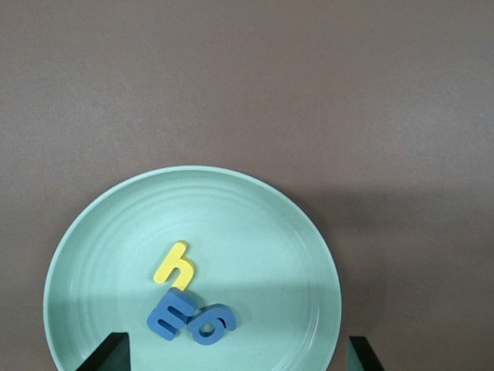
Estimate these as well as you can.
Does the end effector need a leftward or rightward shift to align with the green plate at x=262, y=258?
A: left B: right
B: right
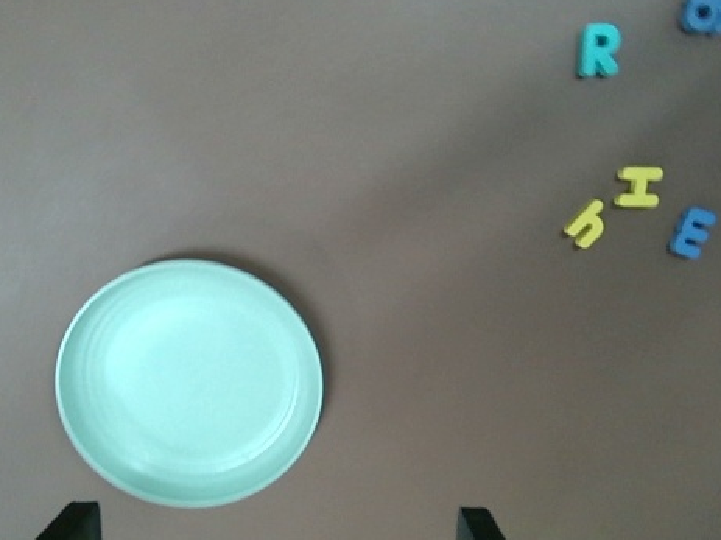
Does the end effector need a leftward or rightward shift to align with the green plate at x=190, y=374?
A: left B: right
A: left
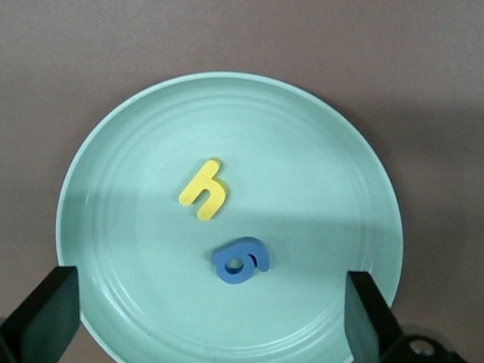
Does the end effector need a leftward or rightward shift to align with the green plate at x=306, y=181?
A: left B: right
B: right
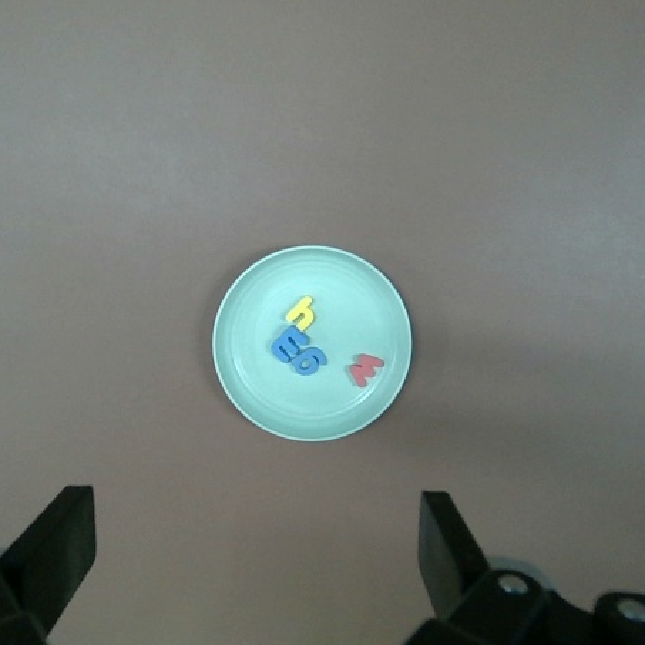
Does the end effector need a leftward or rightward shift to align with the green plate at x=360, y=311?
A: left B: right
B: right
